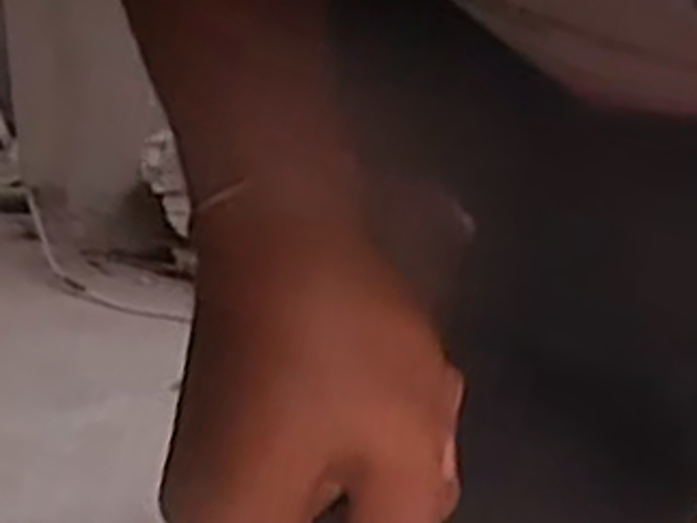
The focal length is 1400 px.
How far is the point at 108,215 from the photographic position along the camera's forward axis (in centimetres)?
287.9

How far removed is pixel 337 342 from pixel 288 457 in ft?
0.11

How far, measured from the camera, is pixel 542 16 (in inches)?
12.23

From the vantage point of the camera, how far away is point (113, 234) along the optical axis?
9.327 ft

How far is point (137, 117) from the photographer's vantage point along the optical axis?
2944 millimetres

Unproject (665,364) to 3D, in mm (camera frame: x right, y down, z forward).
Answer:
(111, 37, 539)

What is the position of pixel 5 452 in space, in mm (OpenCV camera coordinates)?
(-546, 308, 2194)

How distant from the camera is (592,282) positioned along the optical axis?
1.819 feet

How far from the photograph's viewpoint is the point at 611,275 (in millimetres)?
551

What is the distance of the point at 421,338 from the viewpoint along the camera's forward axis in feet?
1.24

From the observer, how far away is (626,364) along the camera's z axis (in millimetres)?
546

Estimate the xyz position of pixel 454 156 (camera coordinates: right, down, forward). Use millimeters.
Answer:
(40, -42, 579)

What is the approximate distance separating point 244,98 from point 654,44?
0.14m

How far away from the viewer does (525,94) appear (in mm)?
570
